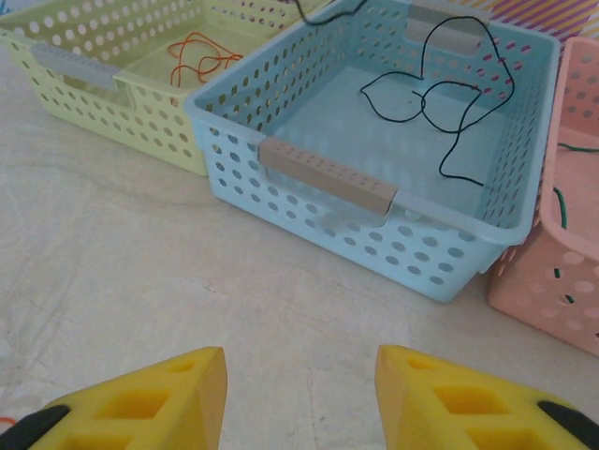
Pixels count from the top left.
How should the gripper move laterally to line up with the yellow basket at [83, 66]: to the right or to the left?
A: right
B: left
=> B
Is the end effector positioned to the right of the blue basket at [225, 122]?
A: No
B: Yes
=> B
The pink basket at [562, 272] is the destination. Which way should the yellow basket at [83, 66] be pushed: left or right?
A: left
B: right
=> B
which vertical way in the frame should the gripper move to line up with the blue basket at [225, 122]?
A: down
B: up
=> B
Using the yellow basket at [83, 66] as the origin, is the pink basket at [562, 272] up or down along the image's vertical axis?
A: up
B: down
=> B
